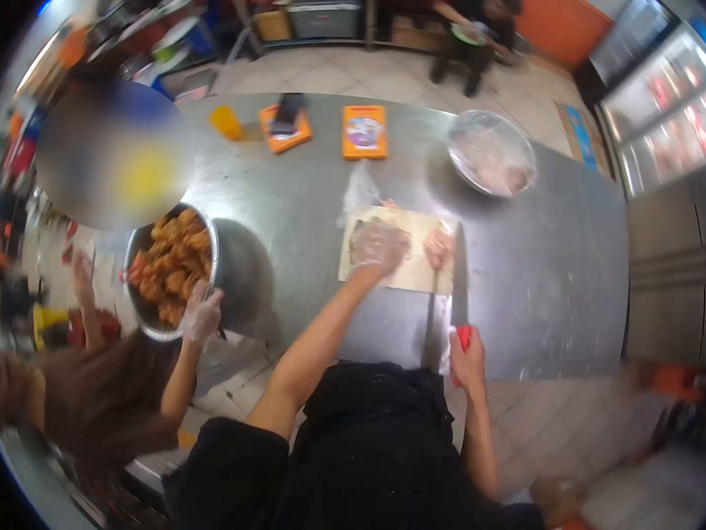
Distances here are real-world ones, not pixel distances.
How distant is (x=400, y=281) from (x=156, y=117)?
3.489ft

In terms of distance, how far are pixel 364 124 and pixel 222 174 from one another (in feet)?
1.520

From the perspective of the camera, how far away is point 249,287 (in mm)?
708

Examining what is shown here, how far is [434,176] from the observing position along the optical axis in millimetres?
719

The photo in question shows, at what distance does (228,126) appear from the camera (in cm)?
71.0

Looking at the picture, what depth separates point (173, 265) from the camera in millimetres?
612

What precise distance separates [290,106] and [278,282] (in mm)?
556

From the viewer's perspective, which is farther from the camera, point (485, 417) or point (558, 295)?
point (558, 295)

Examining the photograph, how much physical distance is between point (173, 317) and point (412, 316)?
0.650m

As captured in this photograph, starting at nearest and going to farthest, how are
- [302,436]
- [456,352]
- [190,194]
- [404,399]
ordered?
[302,436]
[404,399]
[456,352]
[190,194]

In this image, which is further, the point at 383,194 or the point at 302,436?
the point at 383,194

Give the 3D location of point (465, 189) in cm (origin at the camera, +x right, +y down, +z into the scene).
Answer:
(32.8, -22.5, 73.3)

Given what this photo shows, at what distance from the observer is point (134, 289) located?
57.7 cm

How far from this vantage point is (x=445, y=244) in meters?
0.660

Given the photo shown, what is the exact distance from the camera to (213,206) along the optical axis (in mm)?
749

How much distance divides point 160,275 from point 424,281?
704mm

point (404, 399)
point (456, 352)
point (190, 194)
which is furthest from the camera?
point (190, 194)

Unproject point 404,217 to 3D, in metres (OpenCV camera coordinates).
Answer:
(0.133, -0.124, 0.696)

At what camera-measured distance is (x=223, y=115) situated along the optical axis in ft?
2.165

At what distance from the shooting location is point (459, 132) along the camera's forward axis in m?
0.631

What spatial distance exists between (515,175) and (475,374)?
0.525m

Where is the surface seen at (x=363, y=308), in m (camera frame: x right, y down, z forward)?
(0.027, 0.110, 0.682)

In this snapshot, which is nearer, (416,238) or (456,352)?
(456,352)
